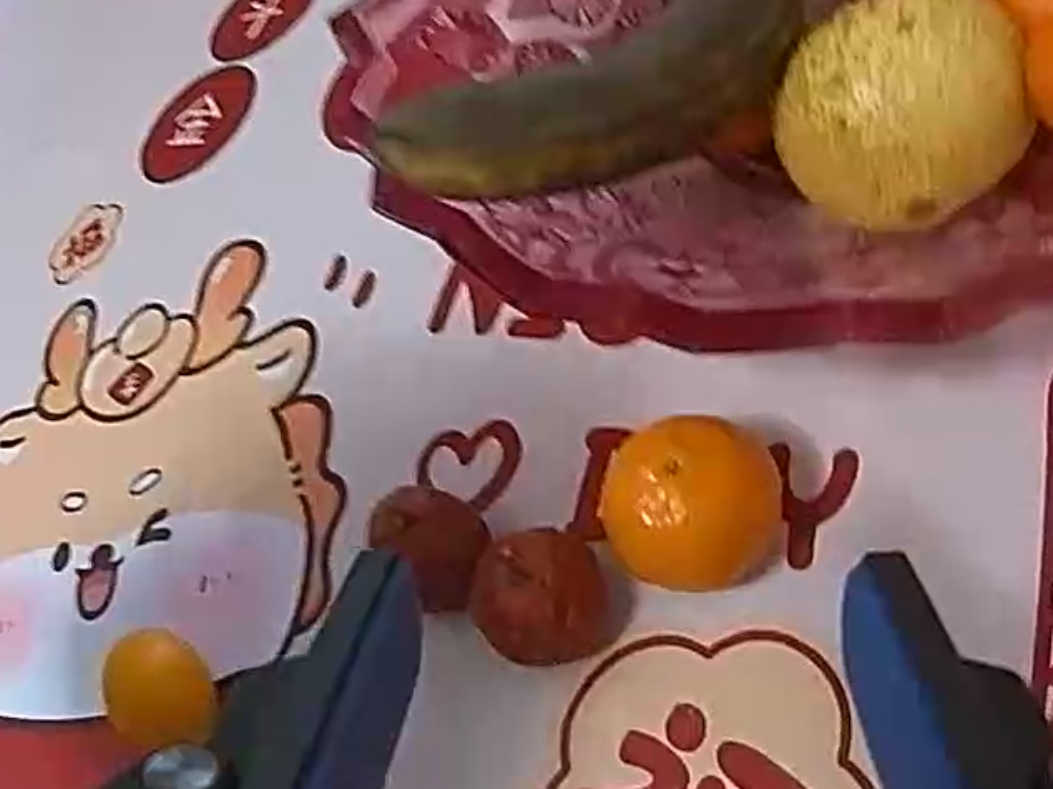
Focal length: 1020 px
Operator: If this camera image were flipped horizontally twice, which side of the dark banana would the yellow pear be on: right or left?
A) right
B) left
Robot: A
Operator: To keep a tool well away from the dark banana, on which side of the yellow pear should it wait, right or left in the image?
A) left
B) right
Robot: B
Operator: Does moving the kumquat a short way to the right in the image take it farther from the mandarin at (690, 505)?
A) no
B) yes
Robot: A
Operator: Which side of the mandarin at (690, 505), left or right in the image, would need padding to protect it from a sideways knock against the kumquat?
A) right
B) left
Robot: B
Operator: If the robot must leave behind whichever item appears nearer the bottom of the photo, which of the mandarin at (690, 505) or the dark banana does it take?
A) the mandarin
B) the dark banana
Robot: B
